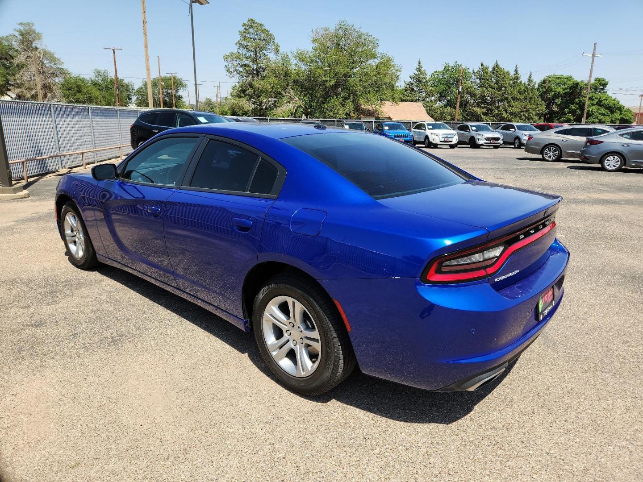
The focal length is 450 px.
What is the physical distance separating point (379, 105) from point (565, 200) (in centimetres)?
5569

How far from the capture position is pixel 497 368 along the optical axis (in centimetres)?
230

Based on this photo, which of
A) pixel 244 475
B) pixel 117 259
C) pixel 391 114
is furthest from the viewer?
pixel 391 114

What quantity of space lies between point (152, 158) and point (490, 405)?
3.40 meters

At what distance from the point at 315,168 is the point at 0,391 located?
243 cm

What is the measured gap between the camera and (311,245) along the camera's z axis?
2.49 m

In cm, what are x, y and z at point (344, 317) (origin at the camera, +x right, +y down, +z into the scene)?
(12, 41, 242)

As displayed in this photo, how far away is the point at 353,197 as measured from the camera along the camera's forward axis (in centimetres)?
256

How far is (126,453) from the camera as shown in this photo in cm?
234

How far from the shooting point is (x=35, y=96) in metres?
68.2

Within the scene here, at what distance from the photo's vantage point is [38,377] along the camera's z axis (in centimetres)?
299

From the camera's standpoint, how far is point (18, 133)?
1228cm

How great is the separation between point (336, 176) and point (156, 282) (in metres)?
2.04

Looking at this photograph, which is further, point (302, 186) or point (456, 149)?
point (456, 149)

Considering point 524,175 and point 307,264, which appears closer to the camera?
point 307,264

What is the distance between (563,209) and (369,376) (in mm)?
7347

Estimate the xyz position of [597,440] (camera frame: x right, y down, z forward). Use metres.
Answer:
(1.47, 1.06, 2.40)

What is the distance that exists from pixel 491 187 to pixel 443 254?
1234 mm

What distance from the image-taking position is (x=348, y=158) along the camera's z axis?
303cm

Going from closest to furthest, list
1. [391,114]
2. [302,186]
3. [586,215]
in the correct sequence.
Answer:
[302,186] < [586,215] < [391,114]

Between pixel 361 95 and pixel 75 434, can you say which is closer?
pixel 75 434

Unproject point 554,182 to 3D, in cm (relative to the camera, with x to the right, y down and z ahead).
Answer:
(650, -163, 1258)

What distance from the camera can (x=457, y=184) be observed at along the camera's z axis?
10.3ft
